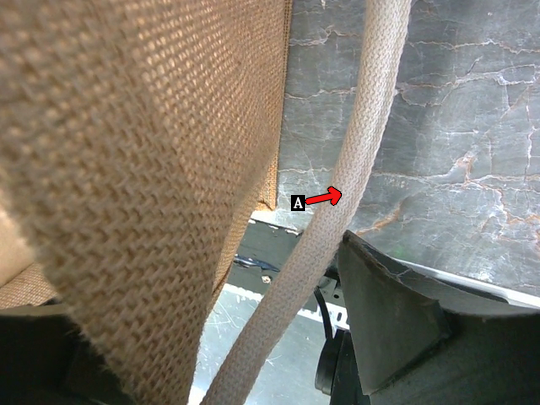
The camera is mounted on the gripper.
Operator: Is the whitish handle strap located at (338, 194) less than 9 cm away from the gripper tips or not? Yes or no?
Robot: yes
